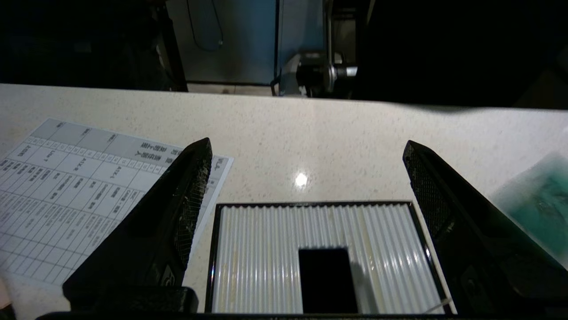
Under 7.6 cm from the camera, the surface at x=366, y=227? Return a boolean.
false
In terms of depth, which comes first from the camera: the surface at x=370, y=227 or the surface at x=193, y=48? Answer in a sentence.
The surface at x=370, y=227 is closest.
What's the distance from my viewpoint to the surface at x=271, y=19? Tell me briefly.
152.6 cm, roughly.
Relative to the camera, is the surface at x=418, y=253 farther off than the surface at x=286, y=191? Return a boolean.
false
I'd like the distance from the camera to the surface at x=332, y=224. Tell me briefly.
Roughly 18.6 cm from the viewpoint.
how far away is the surface at x=193, y=48 from the surface at x=418, y=253
Tell me briefly.
~171.8 cm
